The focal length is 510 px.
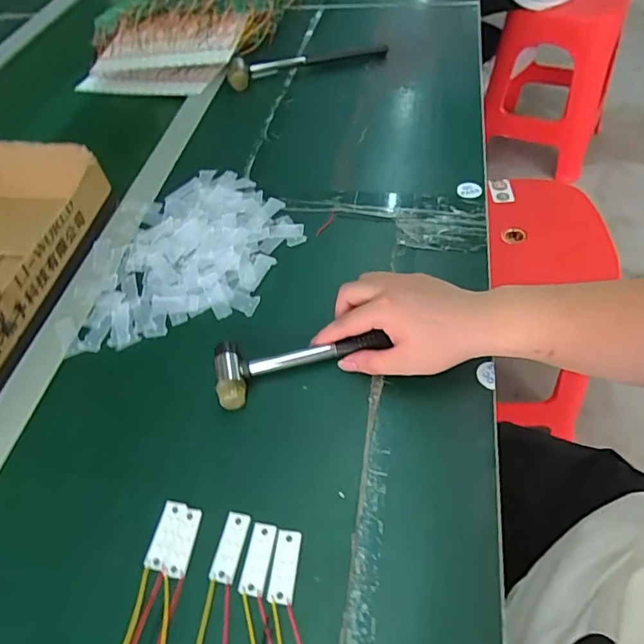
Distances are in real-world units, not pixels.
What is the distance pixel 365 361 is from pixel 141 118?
2.042ft

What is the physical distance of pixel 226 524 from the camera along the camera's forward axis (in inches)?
14.77

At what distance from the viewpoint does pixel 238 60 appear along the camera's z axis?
2.554 feet

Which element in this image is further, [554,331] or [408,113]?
[408,113]

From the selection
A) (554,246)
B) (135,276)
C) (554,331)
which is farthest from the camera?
(554,246)

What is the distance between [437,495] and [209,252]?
1.072 feet

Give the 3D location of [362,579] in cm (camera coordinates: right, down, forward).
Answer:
(2.7, 17.6, 34.6)

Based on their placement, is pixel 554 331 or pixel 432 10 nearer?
pixel 554 331

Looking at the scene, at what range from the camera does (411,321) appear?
0.402 m

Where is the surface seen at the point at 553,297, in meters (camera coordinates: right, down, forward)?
(0.183, -0.020, 0.400)

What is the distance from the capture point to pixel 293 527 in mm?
370

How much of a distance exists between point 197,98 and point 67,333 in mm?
436

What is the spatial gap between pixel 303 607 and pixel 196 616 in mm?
72

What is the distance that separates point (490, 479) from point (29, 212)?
24.05 inches

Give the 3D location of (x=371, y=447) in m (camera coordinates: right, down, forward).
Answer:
(0.039, 0.100, 0.405)

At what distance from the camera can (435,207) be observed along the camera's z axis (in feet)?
1.882

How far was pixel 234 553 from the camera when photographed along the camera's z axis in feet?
1.188

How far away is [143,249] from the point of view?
1.813ft

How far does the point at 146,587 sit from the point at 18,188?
0.511 meters

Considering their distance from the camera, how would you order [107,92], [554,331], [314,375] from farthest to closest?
[107,92] → [314,375] → [554,331]

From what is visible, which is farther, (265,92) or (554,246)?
(554,246)

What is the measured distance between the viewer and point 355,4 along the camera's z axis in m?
0.919

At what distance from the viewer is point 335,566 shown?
35.2cm
